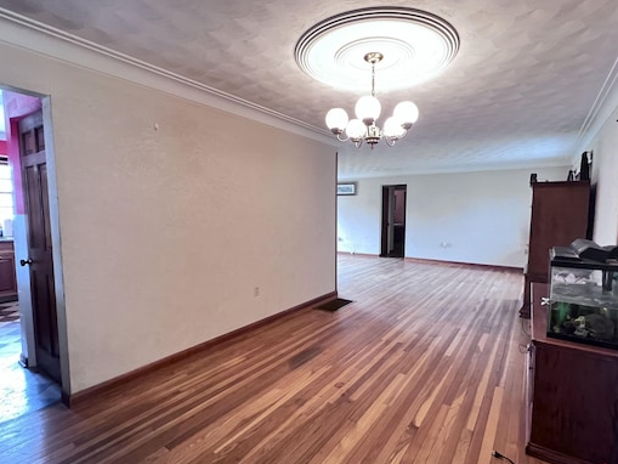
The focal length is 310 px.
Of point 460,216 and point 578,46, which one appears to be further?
point 460,216

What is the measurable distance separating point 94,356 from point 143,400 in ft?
1.66

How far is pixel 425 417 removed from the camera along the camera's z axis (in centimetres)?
212

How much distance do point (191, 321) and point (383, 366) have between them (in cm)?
187

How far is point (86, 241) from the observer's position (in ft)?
8.01

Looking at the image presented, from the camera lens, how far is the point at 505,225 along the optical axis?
23.6 ft

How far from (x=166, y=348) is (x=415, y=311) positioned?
10.3 ft

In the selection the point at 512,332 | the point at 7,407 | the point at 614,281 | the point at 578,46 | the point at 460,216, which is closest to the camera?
the point at 614,281

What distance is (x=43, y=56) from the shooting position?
220cm

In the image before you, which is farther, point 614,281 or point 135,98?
point 135,98

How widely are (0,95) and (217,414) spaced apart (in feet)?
12.5

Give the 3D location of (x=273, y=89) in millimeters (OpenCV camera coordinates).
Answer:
(-313, -1334, 2997)

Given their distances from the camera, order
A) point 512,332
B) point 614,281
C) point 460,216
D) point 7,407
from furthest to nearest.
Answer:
point 460,216 → point 512,332 → point 7,407 → point 614,281

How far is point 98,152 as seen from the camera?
2480 millimetres

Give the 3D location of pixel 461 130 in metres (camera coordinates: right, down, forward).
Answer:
(2.17, -1.43, 4.30)

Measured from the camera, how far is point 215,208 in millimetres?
3290

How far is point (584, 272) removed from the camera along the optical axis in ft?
5.70

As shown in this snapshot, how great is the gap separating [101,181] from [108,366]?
144cm

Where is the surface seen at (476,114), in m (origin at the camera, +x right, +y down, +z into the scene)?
(1.99, -1.38, 3.59)

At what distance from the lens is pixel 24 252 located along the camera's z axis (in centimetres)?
291

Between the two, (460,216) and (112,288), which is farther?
(460,216)

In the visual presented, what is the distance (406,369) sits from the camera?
109 inches

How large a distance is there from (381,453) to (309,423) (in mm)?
519
